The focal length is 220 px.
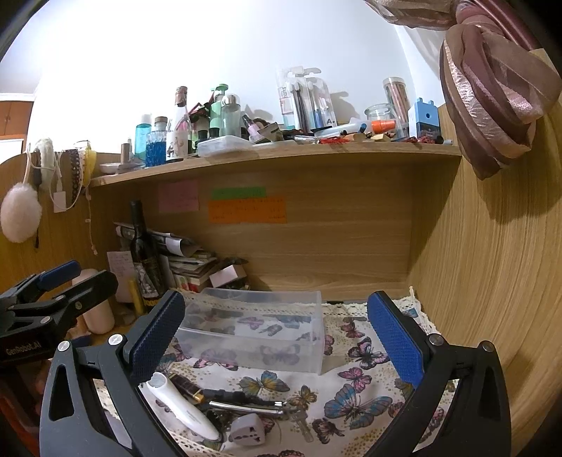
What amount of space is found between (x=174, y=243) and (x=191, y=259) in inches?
2.46

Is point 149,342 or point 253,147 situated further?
point 253,147

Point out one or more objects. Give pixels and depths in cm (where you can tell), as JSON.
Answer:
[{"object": "white plug adapter", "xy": [246, 434]}, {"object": "dark wine bottle", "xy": [144, 257], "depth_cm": 41.3}, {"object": "cluttered wooden shelf", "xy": [281, 151], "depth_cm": 28.2}, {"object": "gold band", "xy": [199, 398]}, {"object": "butterfly-print cloth", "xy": [355, 397], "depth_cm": 23.1}, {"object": "empty clear plastic box", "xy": [255, 332]}]

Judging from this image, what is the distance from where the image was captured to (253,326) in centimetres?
43.4

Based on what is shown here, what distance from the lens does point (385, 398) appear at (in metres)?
0.214

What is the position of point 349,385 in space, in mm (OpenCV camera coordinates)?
(113, 231, 258)

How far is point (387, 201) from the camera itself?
460mm

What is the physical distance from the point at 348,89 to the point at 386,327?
1.797 feet

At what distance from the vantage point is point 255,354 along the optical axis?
30.2 cm

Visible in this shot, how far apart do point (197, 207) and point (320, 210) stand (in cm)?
32.3

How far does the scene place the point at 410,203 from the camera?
1.465 ft

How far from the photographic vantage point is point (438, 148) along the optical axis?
230 mm

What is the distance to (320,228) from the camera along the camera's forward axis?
511 millimetres

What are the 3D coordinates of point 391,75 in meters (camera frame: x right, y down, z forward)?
(0.304, -0.413, 0.395)

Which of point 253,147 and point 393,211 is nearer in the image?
point 253,147

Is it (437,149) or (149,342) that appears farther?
(437,149)

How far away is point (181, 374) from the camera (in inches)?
11.22

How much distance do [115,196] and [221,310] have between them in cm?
43.0
